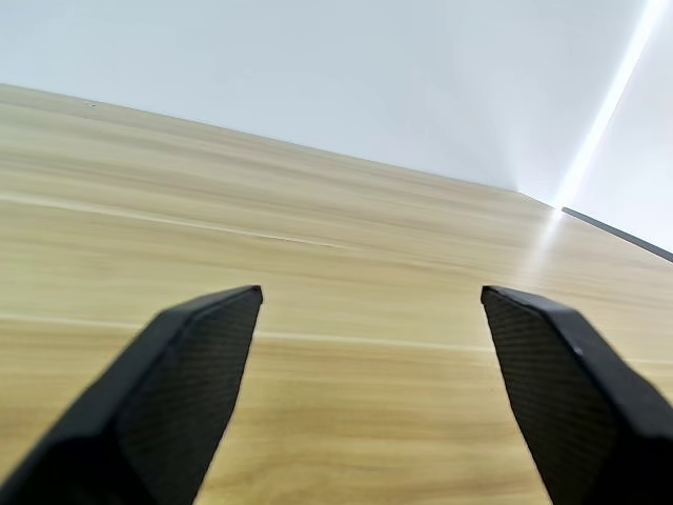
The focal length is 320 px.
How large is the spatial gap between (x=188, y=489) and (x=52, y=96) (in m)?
0.70

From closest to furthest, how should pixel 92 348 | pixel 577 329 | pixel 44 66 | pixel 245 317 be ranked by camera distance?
pixel 577 329
pixel 245 317
pixel 92 348
pixel 44 66

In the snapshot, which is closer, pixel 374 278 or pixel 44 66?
pixel 374 278

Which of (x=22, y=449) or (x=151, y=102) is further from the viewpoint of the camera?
(x=151, y=102)

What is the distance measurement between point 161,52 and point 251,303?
0.60 metres

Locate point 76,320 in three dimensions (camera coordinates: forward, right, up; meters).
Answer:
(0.155, -0.129, -0.024)

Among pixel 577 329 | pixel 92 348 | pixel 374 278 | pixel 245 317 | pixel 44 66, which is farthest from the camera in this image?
pixel 44 66

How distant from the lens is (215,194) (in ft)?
1.07

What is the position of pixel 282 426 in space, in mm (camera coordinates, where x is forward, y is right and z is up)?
(129, -24, -63)

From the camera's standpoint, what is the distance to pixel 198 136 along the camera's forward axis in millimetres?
513

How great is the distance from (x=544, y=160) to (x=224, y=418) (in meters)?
0.84

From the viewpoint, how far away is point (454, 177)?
2.310ft

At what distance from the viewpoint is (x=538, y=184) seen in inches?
28.92

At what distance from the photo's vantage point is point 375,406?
146 millimetres

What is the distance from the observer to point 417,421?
0.471 ft

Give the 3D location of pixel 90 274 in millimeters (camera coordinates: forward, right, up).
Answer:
(184, -145, -2)

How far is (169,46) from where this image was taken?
0.50 metres

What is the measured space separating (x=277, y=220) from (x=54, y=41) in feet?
1.69

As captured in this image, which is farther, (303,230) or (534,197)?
(534,197)

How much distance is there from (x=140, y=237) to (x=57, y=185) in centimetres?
11.4

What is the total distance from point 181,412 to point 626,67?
0.96 meters

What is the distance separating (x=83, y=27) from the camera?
0.47m

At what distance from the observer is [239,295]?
86 mm
